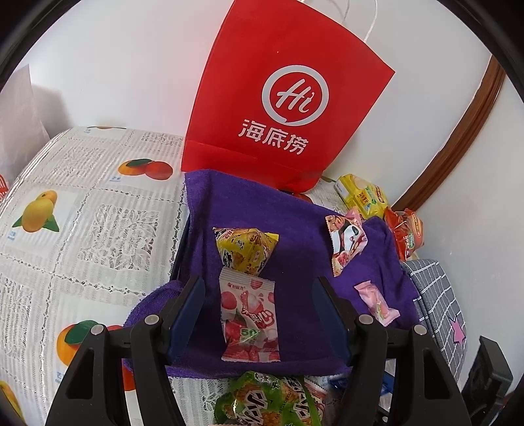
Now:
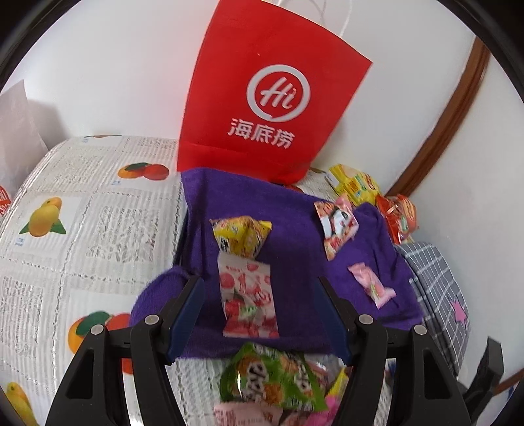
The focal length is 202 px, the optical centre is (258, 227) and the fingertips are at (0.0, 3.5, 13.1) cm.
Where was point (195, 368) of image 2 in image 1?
[189, 387]
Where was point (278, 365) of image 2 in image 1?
[279, 393]
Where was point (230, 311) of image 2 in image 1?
[230, 334]
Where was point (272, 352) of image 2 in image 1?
[273, 381]
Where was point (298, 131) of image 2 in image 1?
[313, 137]
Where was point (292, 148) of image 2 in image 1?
[305, 155]
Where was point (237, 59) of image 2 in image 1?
[254, 55]
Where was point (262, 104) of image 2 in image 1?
[277, 106]
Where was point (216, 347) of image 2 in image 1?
[213, 371]
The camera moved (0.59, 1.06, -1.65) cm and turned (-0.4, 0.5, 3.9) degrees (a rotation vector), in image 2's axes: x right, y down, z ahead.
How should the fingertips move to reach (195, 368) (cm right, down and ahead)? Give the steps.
Same point in image 1: (189, 387)
Lens distortion: too large to triangulate
Estimated depth: about 12.7 cm
Right of the camera: about -5.1 cm
Down from the camera: about 11.4 cm
Offset = (right, down, depth) - fingertips = (-5.1, 11.4, 12.7) - (0.0, 3.5, 13.1) = (-5.1, 7.9, -0.4) cm
Is that point where the fingertips would close? no
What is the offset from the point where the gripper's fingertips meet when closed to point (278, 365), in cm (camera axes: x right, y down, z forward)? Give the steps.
Same point in image 1: (279, 393)
Lens distortion: too large to triangulate
Estimated depth: about 11.3 cm
Right of the camera: about 1.4 cm
Down from the camera: about 9.4 cm
Offset = (right, down, depth) - fingertips = (1.4, 9.4, 11.3) - (0.0, 3.5, 13.1) = (1.4, 5.9, -1.8) cm
Is that point where the fingertips would close? no
